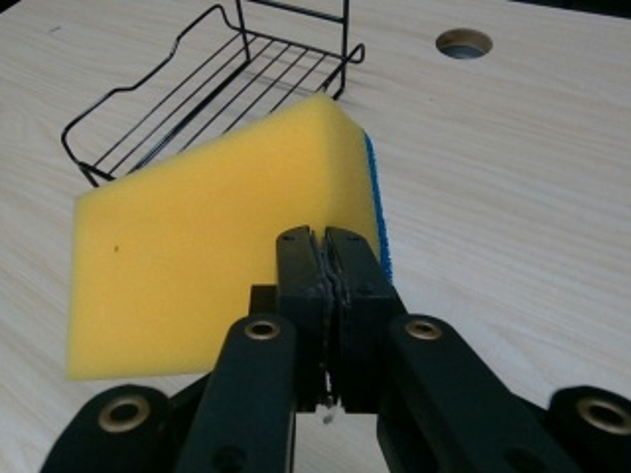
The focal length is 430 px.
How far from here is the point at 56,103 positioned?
1.314ft

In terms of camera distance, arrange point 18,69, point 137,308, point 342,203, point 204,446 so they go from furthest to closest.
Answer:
point 18,69
point 137,308
point 342,203
point 204,446

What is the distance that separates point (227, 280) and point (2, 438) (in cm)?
20.8

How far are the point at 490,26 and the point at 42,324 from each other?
0.46 metres

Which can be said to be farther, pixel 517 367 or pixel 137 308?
pixel 517 367

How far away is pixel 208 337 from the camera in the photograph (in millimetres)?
131

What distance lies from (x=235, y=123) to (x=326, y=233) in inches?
11.14

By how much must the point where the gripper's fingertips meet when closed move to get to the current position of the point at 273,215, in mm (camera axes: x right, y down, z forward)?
(-12, -13, 14)

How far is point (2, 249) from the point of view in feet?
1.00

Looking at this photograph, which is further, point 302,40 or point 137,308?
point 302,40

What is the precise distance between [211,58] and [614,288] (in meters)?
0.38

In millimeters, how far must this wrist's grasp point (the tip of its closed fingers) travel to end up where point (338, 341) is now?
37

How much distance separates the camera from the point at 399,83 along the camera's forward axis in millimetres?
380

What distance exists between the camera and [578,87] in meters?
0.36

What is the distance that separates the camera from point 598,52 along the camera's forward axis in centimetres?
38.5

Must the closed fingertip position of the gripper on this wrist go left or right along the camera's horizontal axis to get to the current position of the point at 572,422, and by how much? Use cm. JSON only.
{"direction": "right", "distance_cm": 3.4}

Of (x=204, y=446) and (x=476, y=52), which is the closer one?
(x=204, y=446)

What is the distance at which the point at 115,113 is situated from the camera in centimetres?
38.6

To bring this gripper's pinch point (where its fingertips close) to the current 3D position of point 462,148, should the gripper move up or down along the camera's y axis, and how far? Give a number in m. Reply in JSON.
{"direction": "up", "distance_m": 0.072}

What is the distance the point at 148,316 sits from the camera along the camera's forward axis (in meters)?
0.15

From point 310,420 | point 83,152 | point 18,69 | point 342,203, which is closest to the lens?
point 342,203

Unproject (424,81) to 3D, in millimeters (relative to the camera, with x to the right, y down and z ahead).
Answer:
(94, -134, 380)

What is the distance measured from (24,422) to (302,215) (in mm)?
230

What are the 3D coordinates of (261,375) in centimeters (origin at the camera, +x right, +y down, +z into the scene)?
(-0.8, 2.0, 6.1)

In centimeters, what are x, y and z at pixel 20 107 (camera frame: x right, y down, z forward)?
(-29.5, -12.9, 40.3)

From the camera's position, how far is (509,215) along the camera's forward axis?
295 millimetres

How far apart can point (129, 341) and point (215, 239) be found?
56 millimetres
